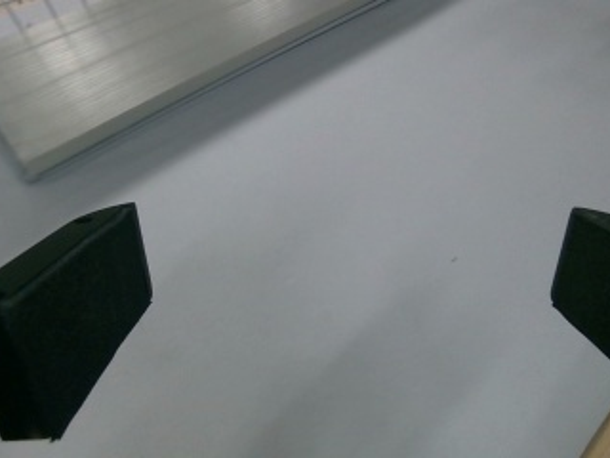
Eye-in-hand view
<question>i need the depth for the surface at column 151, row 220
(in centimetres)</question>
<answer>The depth is 21.4 centimetres.</answer>
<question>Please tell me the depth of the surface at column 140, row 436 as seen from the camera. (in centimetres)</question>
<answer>About 15.2 centimetres.</answer>
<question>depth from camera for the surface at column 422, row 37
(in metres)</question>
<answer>Approximately 0.305 metres.</answer>
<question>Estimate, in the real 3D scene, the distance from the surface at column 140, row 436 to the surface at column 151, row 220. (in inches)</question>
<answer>Roughly 4.0 inches.</answer>
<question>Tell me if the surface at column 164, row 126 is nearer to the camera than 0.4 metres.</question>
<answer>Yes</answer>
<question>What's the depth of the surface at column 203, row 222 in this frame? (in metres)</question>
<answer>Approximately 0.210 metres.</answer>
